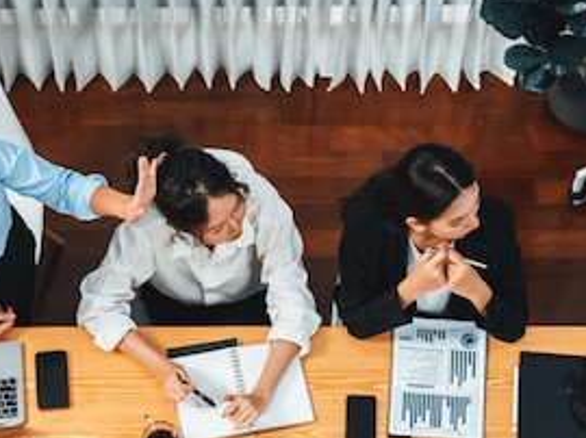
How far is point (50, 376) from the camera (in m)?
2.84
